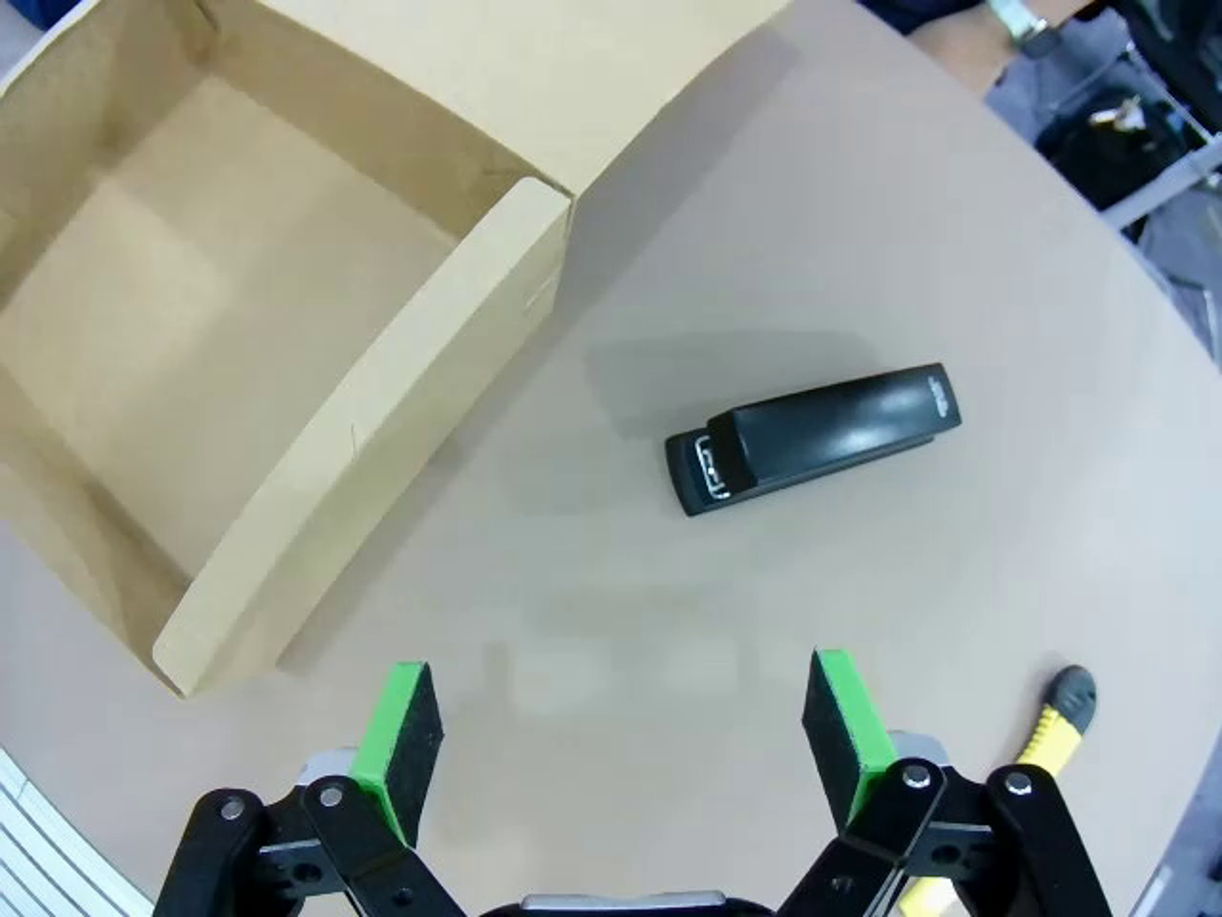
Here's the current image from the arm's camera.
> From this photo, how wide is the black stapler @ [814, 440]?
Probably around 3.0 cm.
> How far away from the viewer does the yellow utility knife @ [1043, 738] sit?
It's about 26.7 cm away.
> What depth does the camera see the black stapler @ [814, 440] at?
Its depth is about 22.8 cm.
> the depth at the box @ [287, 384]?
It's about 25.3 cm away.
